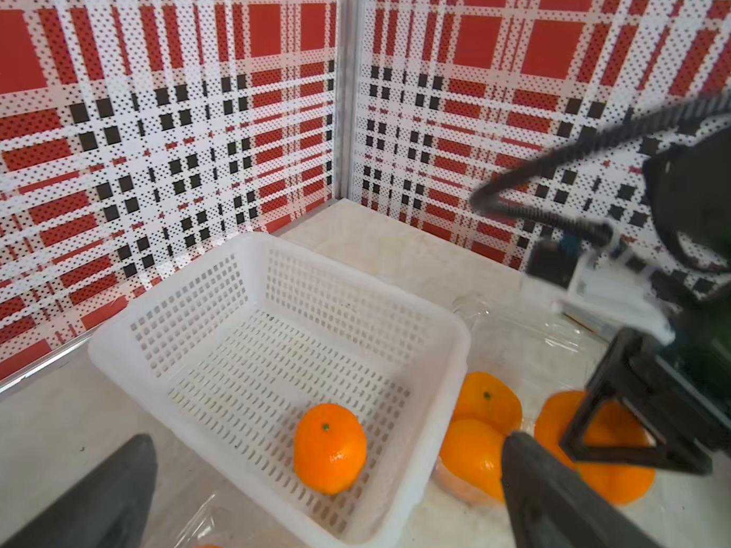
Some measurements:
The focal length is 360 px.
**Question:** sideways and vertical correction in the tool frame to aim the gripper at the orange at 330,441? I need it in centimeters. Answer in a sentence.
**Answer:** To line the gripper up with the orange at 330,441 in its own frame, it should move 0.3 centimeters right and 21.4 centimeters down.

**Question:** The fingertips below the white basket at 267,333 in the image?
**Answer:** Yes.

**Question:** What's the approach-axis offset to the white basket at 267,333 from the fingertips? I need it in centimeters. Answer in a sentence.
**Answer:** Ignoring sideways offset, the white basket at 267,333 is ahead of the fingertips along the gripper's pointing direction by 34.8 centimeters.

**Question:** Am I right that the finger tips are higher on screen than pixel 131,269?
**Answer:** No.

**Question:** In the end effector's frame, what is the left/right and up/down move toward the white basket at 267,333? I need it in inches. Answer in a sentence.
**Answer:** The sideways and vertical offset from the gripper's axis to the white basket at 267,333 is 3.4 inches left and 9.6 inches down.

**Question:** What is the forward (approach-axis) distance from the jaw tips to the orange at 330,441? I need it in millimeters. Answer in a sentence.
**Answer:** Ignoring sideways offset, the orange at 330,441 is ahead of the fingertips along the gripper's pointing direction by 163 millimeters.

